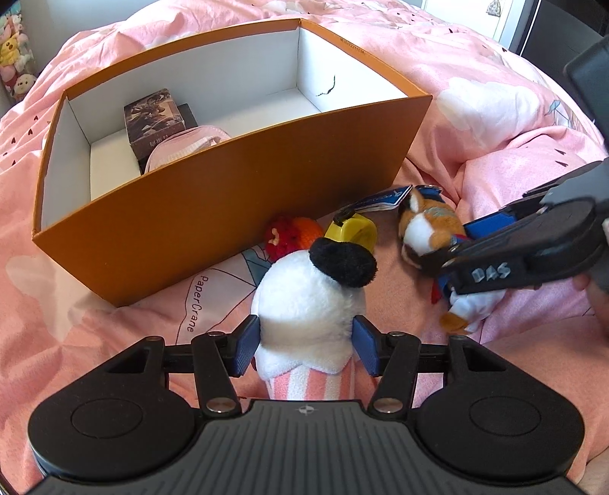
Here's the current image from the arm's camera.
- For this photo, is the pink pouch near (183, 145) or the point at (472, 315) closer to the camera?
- the point at (472, 315)
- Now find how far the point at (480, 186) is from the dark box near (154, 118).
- 34 cm
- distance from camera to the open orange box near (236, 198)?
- 18 cm
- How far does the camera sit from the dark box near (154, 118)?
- 23 cm
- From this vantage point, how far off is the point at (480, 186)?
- 25 cm
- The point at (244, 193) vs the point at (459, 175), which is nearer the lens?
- the point at (244, 193)
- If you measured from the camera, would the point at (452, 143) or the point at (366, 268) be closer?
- the point at (366, 268)
